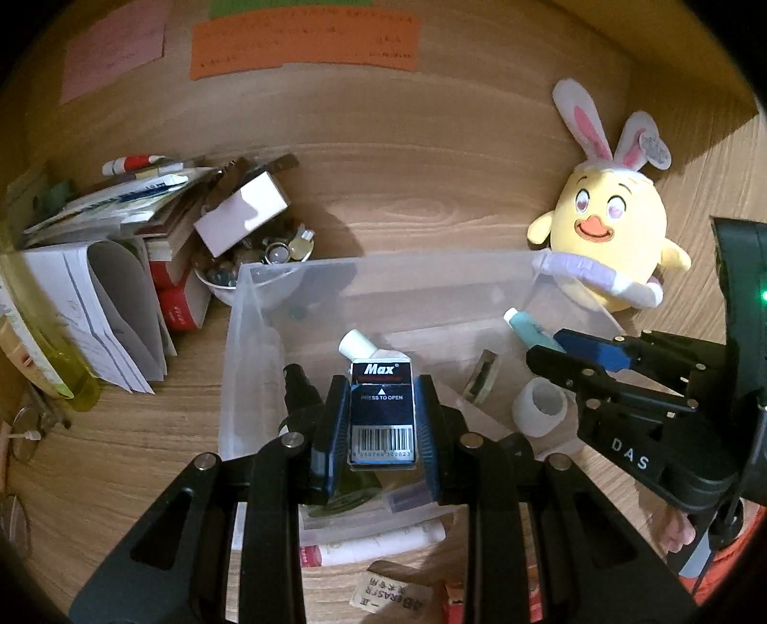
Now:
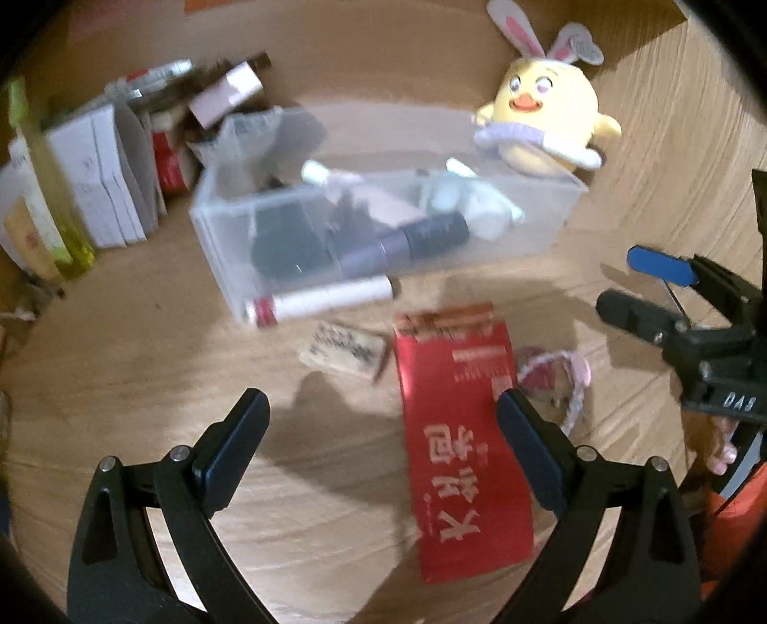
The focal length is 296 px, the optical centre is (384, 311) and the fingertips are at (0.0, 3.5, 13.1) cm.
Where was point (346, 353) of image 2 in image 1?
[396, 604]
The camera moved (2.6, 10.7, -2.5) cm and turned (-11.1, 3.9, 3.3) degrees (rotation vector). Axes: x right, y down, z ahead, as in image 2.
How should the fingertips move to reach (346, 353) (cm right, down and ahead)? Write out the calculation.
In image 1: (396, 604)
Lens distortion: too large to triangulate
Estimated depth ≈ 14.5 cm
Right of the camera = (x - centre x) * depth / focal length = (346 - 384) * 14.5 / 296 = -1.9 cm
Down from the camera = (y - centre y) * depth / focal length = (353 - 311) * 14.5 / 296 = 2.1 cm
From the fingertips = (right, down, depth) - fingertips = (-1.9, 2.1, 14.5) - (0.0, 3.5, 13.1) = (-1.9, -1.4, 1.4) cm
Between the fingers? no
